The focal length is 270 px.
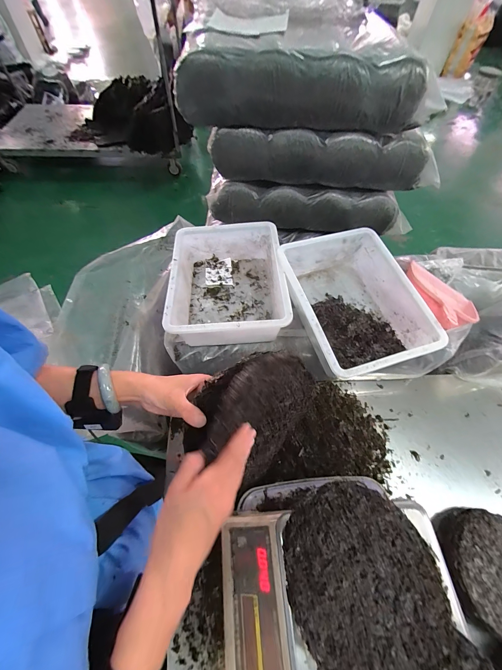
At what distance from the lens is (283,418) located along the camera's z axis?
16.70 inches

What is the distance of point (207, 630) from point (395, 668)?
1.361ft

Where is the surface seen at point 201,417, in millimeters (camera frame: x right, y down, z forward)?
(-61, 101, 334)

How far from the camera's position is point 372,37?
1.16 meters

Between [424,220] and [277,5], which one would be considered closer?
[277,5]

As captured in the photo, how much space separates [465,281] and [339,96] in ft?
2.38

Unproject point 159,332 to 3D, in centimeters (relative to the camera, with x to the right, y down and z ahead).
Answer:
(-28.0, -0.7, 82.7)

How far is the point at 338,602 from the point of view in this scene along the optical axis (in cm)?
33.3

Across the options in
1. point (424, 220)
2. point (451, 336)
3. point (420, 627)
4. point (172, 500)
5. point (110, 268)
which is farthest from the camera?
point (424, 220)

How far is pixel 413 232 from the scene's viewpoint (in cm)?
232.1

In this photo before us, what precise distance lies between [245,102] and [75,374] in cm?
97.0

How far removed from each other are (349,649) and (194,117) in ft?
4.42

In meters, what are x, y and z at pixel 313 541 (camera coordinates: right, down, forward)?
(0.086, 0.285, 0.375)

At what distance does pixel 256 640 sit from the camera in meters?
0.39

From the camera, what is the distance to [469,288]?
36.34 inches

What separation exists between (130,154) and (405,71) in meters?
2.21

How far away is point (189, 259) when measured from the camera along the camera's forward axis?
81.8 cm

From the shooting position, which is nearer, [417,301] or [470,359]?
[417,301]

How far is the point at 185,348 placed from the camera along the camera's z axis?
2.268 feet

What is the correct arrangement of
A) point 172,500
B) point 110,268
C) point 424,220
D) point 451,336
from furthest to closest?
point 424,220 → point 110,268 → point 451,336 → point 172,500

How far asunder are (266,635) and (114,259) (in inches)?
38.35

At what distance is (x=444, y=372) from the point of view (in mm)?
855

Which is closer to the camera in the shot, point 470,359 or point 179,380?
point 179,380
